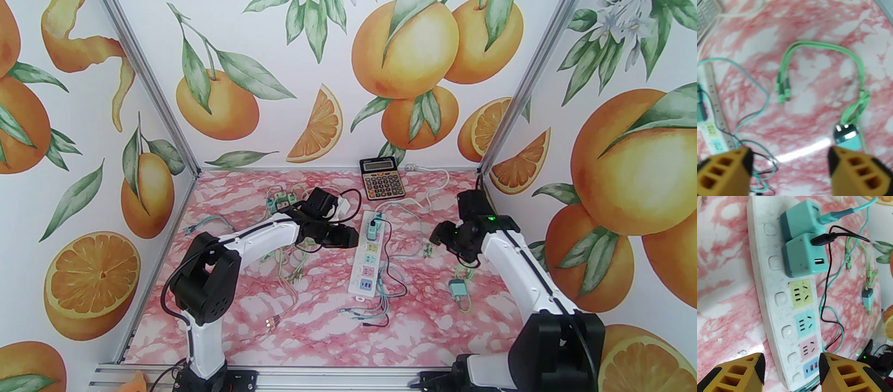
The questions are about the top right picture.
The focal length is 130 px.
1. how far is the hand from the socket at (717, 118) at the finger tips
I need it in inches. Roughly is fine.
8 inches
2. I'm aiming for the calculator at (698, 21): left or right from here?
left
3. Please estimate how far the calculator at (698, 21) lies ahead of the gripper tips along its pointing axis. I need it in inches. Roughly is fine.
9 inches
